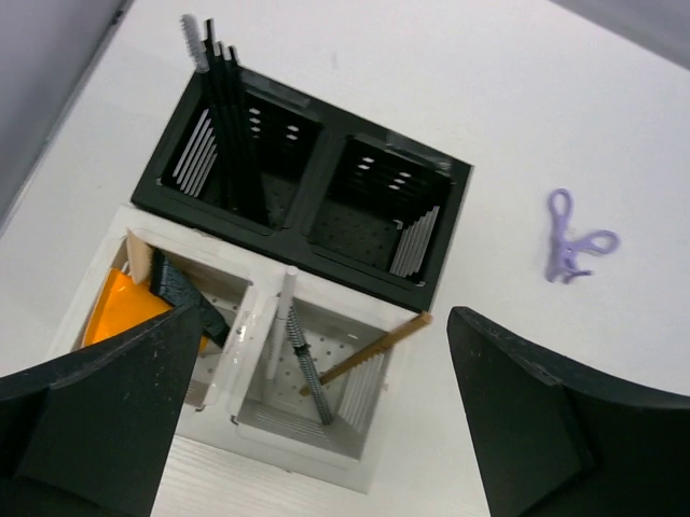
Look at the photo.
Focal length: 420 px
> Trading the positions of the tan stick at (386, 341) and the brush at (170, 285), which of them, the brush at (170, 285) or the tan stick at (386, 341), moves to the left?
the tan stick
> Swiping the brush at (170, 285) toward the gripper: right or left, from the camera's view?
right
